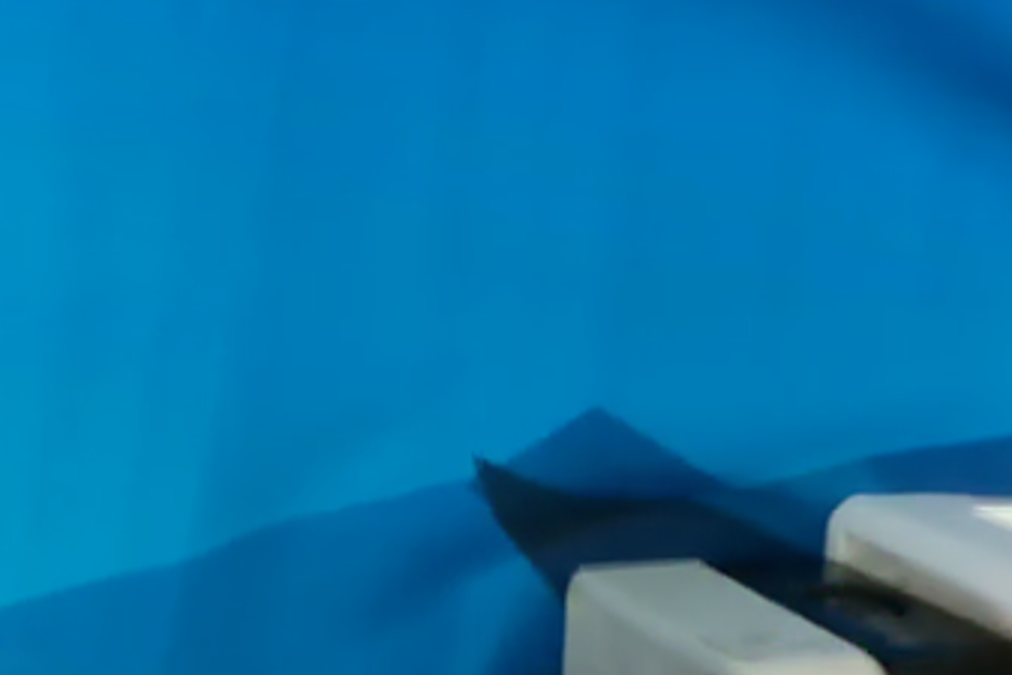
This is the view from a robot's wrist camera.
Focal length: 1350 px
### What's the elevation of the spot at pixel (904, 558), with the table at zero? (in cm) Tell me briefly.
Its height is 5.1 centimetres.

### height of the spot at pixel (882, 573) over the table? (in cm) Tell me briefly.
Its height is 4.4 centimetres.

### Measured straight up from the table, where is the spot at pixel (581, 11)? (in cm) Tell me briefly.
Its height is 0.0 centimetres.

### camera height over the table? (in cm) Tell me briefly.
It's 29.5 centimetres up.

